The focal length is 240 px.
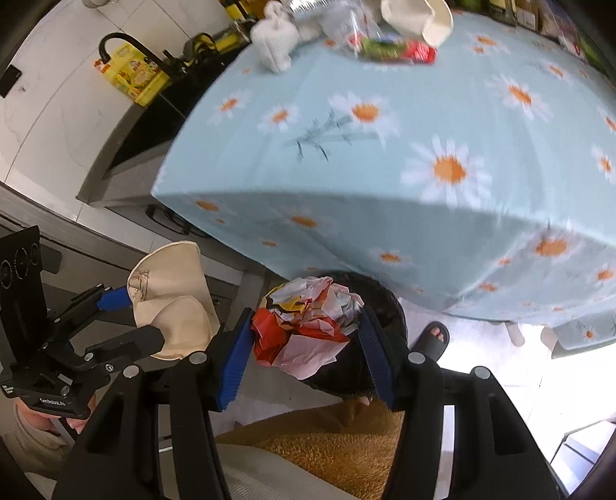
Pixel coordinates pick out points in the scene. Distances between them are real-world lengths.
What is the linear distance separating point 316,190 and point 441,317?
894mm

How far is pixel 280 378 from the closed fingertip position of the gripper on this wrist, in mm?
1005

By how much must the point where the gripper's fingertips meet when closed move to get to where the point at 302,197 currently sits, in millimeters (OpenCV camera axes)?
(-3, -75, 26)

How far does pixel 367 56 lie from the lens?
16.6cm

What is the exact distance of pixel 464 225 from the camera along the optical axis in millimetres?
121

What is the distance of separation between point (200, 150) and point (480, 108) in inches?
10.27

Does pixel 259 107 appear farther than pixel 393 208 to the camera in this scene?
Yes

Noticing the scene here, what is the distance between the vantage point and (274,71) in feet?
0.702

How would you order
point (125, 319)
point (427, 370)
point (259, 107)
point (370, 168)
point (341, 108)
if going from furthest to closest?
point (125, 319) → point (259, 107) → point (341, 108) → point (370, 168) → point (427, 370)

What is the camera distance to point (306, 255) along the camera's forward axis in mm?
375

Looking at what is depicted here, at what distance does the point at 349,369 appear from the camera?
48.0 cm

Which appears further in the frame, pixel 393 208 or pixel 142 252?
pixel 142 252

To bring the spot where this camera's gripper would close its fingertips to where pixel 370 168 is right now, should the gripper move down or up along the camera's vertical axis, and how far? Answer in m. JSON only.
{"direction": "up", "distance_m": 0.089}

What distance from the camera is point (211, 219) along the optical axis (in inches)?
10.99

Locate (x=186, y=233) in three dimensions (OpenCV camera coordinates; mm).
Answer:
(-269, -48, 486)

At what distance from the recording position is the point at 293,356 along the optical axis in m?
0.105

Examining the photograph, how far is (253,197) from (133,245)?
0.706m

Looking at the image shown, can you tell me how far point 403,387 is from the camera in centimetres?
6.6

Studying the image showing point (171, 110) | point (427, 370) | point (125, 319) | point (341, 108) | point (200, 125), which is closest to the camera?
point (427, 370)

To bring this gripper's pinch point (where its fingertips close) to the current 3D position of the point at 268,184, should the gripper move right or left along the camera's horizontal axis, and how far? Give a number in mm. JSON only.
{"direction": "left", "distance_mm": 27}

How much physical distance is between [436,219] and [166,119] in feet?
2.546

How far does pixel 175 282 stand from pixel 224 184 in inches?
3.43

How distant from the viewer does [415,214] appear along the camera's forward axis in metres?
0.131

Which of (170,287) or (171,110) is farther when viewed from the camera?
(171,110)

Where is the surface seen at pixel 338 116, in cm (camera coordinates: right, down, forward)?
(2.5, -10.5, 15.5)

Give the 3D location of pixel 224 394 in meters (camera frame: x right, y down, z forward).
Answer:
(-0.028, 0.048, 0.067)

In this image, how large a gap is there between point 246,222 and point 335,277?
0.247 metres
